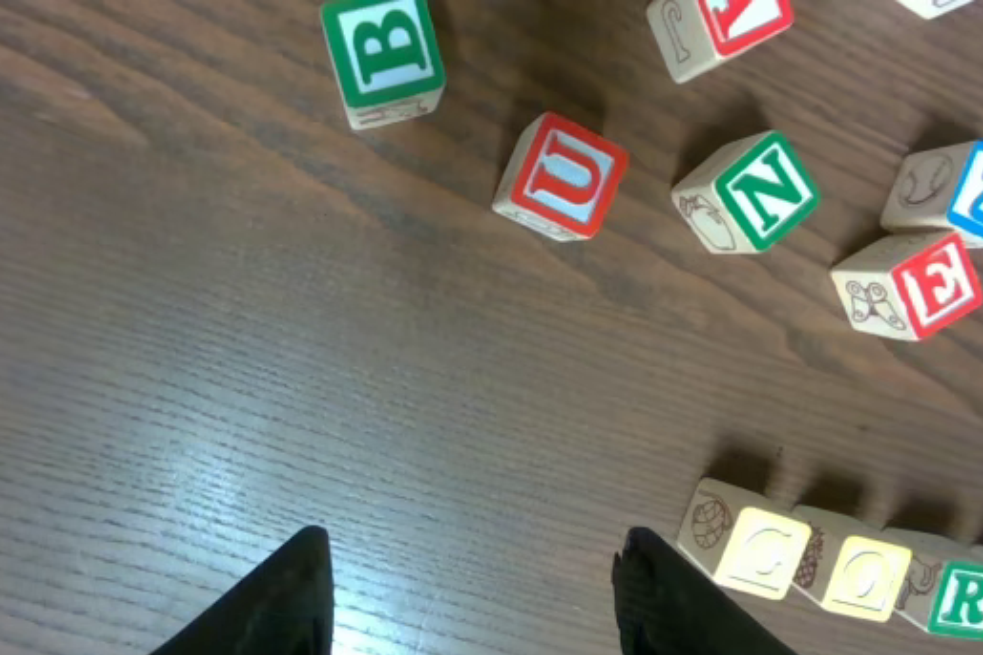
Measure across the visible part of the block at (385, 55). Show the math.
Real size: about 3.0 cm
Opposite edges: (335, 69), (435, 43)
Size in pixels = sqrt((435 - 335)^2 + (69 - 43)^2) = 103 px
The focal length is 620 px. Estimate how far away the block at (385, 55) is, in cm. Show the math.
Depth = focal length * real size / size in pixels = 620 * 3.0 / 103 = 18.1 cm
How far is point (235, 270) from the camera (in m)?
0.21
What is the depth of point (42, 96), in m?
0.19
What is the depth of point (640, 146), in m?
0.22
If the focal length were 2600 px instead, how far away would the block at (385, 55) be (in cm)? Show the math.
Depth = focal length * real size / size in pixels = 2600 * 3.0 / 103 = 75.7 cm
